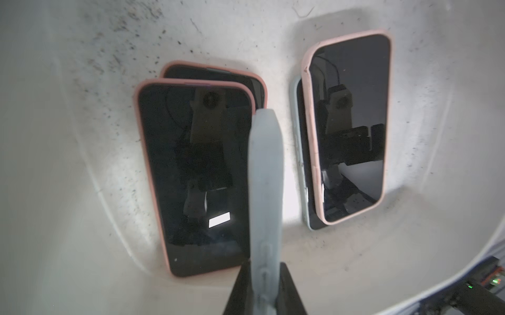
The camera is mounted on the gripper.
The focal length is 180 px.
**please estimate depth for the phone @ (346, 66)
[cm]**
13.2

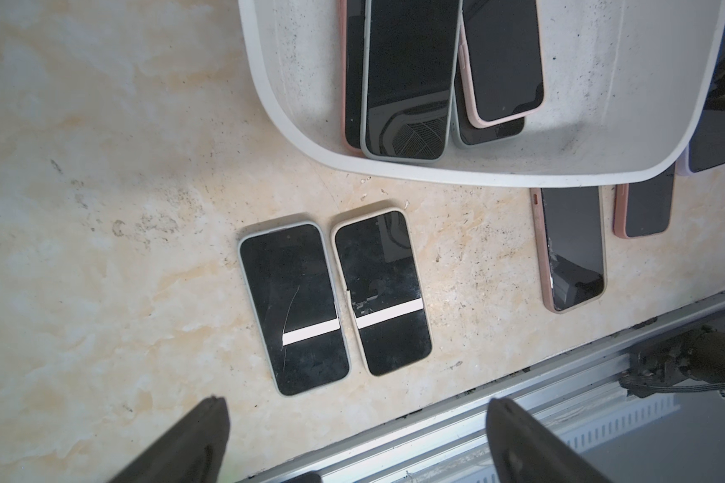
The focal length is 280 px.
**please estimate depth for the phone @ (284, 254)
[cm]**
24.2

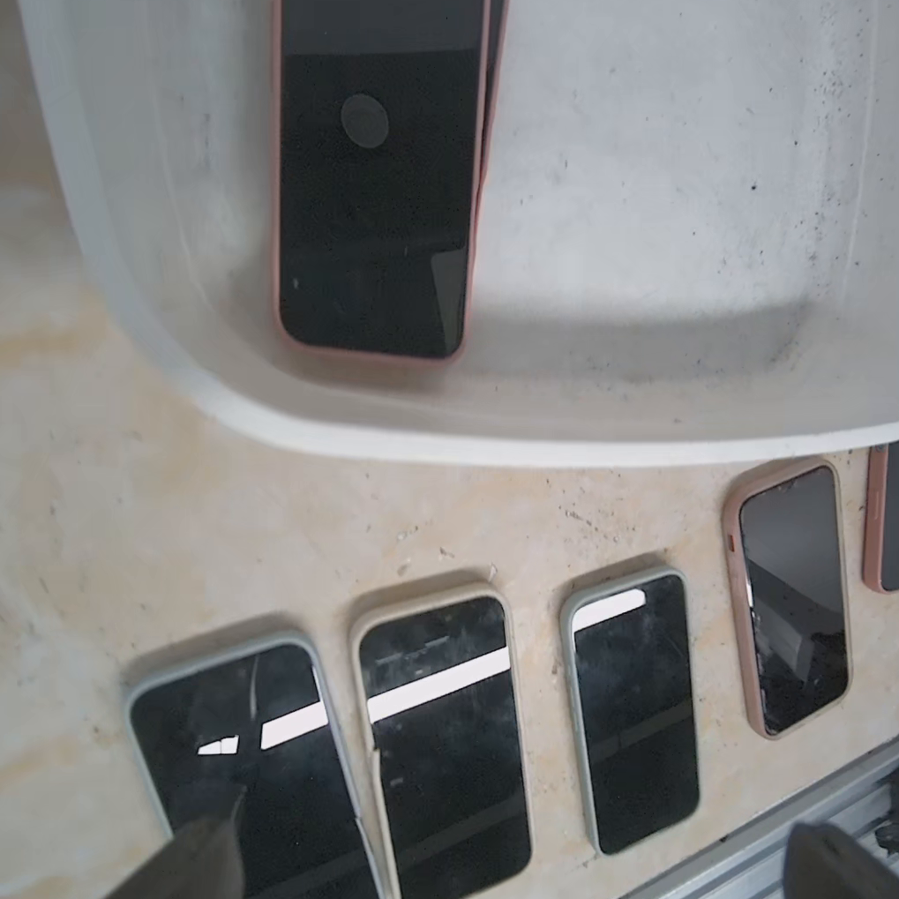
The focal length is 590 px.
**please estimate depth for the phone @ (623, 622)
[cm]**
30.3

